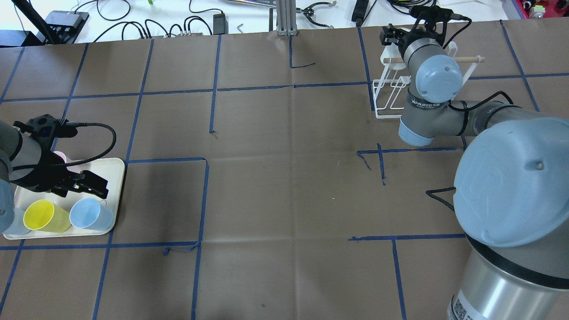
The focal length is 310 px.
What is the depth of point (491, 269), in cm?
32.0
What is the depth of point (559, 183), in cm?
23.7
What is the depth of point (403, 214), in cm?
80.0
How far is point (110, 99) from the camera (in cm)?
100.7
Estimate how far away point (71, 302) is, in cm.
75.5
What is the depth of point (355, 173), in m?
0.858
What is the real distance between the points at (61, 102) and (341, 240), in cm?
98.0
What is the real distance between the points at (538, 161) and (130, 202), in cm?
88.6
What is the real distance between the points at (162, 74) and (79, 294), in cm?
68.0
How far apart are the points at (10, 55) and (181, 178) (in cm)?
84.6
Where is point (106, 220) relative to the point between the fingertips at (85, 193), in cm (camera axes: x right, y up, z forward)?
-2.7, -8.2, 12.4
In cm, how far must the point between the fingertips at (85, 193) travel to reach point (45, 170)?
15.5
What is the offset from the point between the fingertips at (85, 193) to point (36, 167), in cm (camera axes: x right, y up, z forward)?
2.5, 5.9, -16.0
